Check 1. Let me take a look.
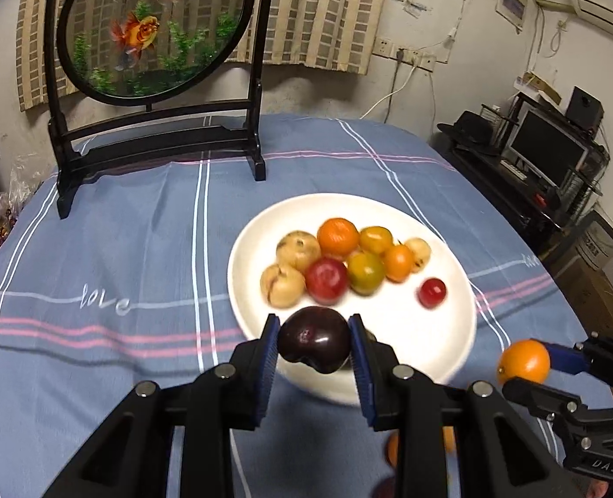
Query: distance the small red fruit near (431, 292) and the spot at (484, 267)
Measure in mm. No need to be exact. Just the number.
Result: 141
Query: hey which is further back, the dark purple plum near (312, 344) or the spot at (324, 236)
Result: spot at (324, 236)
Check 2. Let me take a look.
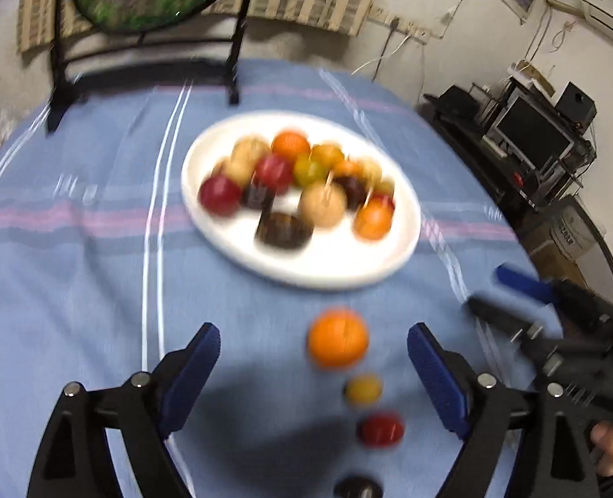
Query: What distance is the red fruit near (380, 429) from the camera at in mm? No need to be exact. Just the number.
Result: 146
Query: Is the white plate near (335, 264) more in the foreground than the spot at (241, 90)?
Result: yes
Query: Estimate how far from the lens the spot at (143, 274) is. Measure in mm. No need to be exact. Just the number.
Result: 194
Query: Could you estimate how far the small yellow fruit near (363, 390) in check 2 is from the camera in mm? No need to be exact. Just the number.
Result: 167
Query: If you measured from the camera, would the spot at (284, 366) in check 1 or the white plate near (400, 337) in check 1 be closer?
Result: spot at (284, 366) in check 1
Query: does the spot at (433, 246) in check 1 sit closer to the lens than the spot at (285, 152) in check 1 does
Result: yes
